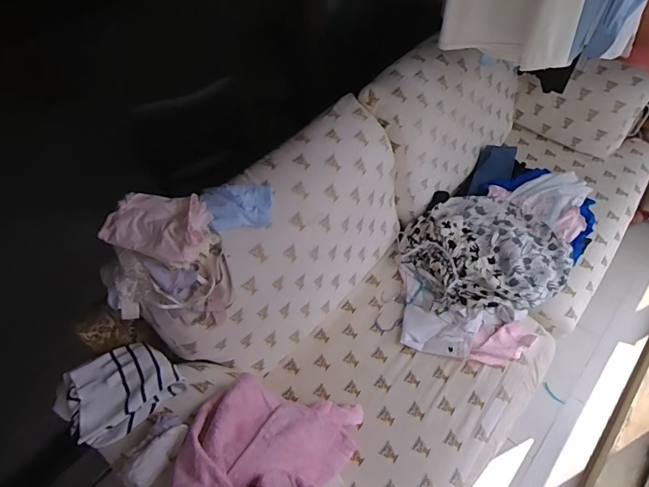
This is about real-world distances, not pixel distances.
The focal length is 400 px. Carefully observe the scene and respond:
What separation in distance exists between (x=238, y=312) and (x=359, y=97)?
758 mm

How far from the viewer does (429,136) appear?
1325mm

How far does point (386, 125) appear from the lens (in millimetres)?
1276

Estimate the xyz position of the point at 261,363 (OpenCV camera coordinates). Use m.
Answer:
(-0.184, 0.352, 1.184)

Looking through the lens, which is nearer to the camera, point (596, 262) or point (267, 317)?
point (267, 317)

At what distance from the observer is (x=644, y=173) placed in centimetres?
160.3

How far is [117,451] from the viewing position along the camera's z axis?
864 mm

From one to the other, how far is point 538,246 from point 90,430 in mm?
1364

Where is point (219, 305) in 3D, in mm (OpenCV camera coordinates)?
(-248, 146, 963)

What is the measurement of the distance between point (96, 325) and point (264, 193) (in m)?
0.506

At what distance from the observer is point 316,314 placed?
1.270 metres

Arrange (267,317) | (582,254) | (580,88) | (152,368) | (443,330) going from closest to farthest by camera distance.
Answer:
(152,368) → (267,317) → (443,330) → (582,254) → (580,88)

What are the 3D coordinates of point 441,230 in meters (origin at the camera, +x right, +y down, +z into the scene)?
(0.407, -0.046, 1.377)

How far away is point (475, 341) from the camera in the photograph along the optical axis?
1.221 m

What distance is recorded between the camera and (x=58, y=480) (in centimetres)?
137.4

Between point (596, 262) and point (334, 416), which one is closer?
point (334, 416)

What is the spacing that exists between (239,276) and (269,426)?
348 millimetres

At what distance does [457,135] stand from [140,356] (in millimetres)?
1257

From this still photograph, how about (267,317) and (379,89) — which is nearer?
(267,317)

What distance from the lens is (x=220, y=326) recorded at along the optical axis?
1004 mm

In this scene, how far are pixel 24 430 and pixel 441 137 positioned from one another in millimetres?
1709

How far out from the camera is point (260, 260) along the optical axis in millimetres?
1014

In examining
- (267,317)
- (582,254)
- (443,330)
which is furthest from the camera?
(582,254)
